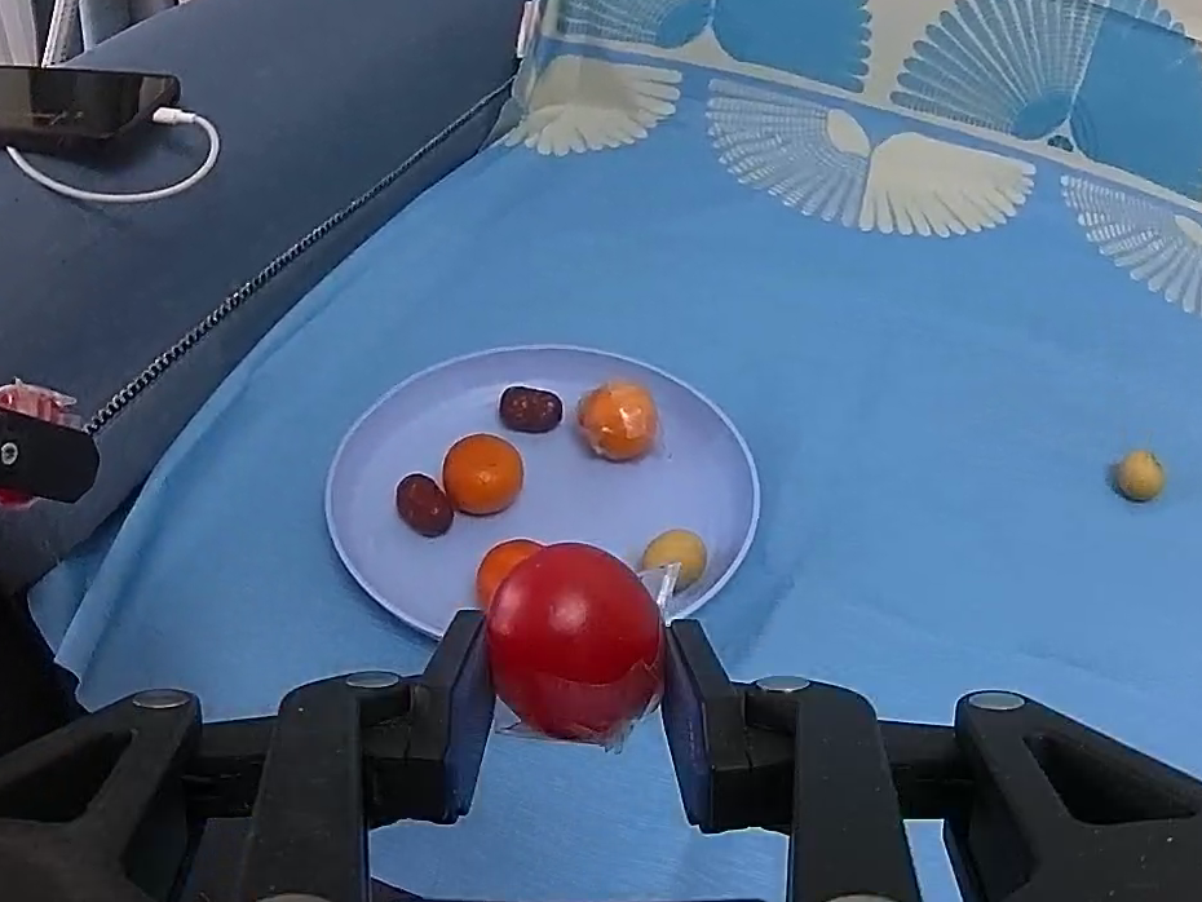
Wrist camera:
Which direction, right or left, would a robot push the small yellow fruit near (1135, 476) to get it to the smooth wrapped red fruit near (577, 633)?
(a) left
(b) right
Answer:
a
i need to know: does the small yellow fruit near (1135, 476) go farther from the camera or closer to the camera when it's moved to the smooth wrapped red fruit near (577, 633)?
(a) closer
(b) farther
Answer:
a
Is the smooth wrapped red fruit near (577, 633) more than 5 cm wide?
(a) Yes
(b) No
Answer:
b
